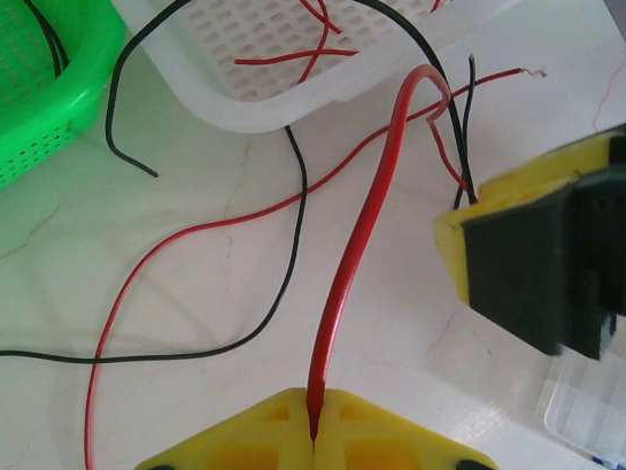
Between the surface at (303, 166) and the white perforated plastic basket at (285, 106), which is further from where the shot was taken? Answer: the surface at (303, 166)
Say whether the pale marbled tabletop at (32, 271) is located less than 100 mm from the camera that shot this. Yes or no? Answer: no
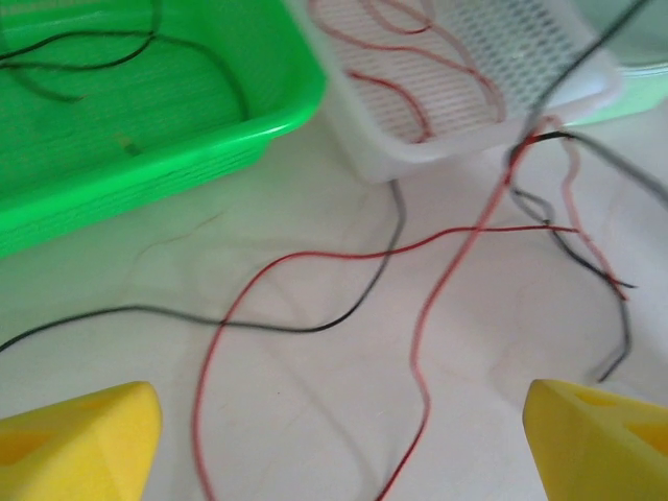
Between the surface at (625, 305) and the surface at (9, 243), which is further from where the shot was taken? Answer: the surface at (625, 305)
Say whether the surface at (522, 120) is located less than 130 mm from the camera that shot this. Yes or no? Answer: no
